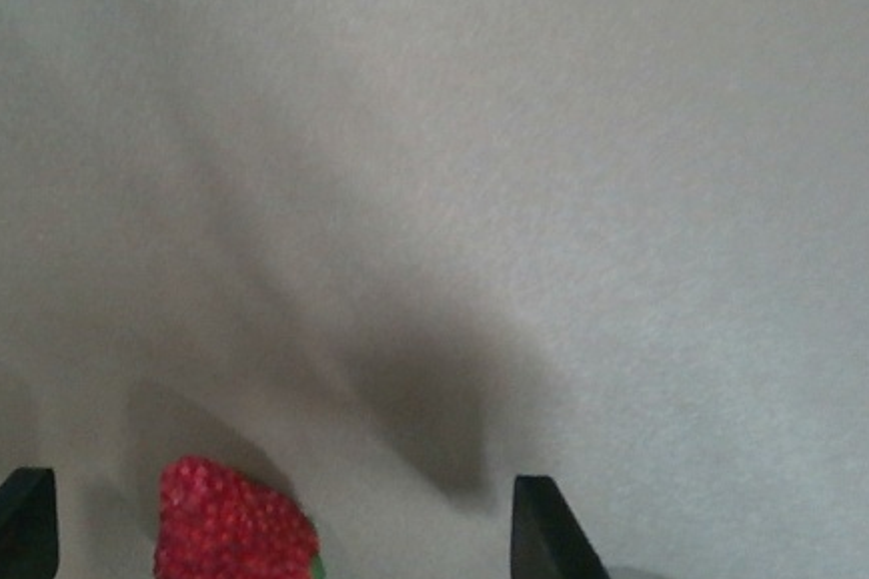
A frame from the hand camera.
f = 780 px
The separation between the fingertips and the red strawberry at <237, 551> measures 2.3 centimeters.
